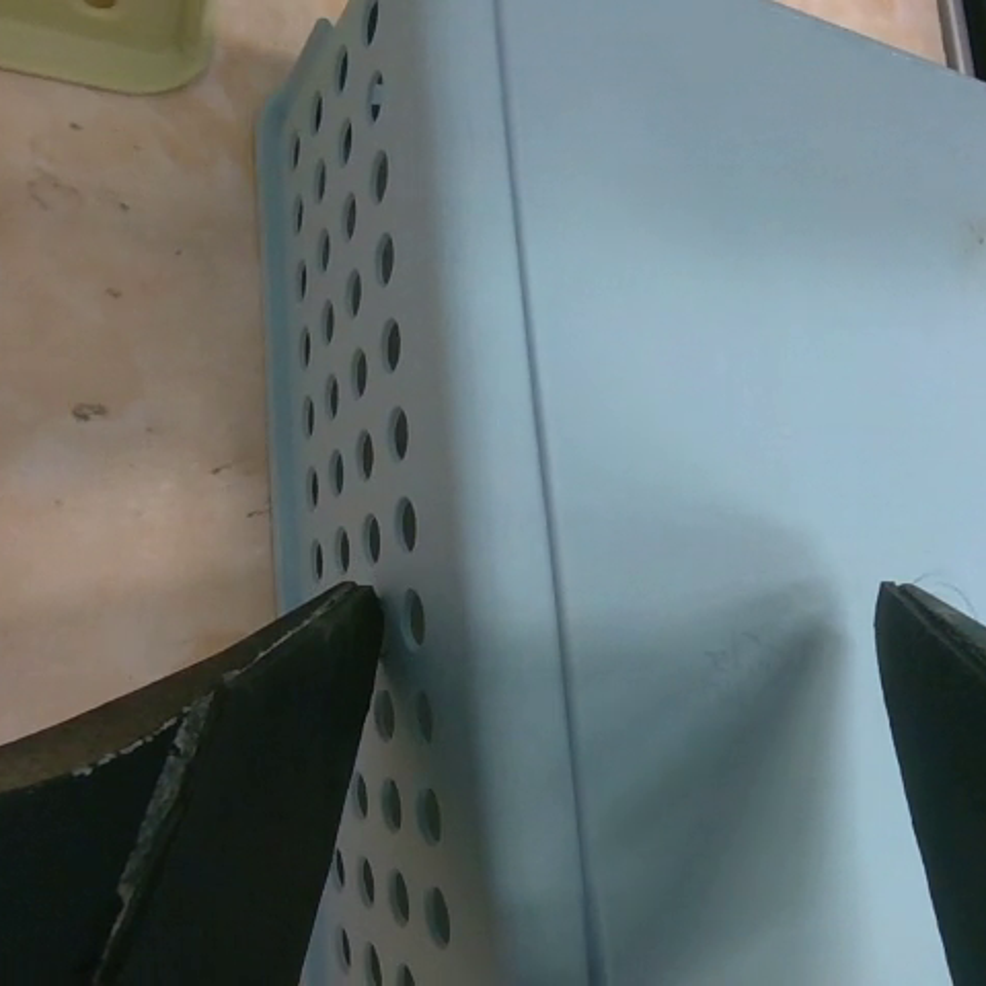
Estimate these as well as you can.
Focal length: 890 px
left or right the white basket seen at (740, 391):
right
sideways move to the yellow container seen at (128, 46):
11 cm left
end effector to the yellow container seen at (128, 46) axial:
12 cm
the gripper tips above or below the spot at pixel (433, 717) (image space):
above
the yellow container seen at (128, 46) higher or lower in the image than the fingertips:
higher
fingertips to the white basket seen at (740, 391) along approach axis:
3 cm
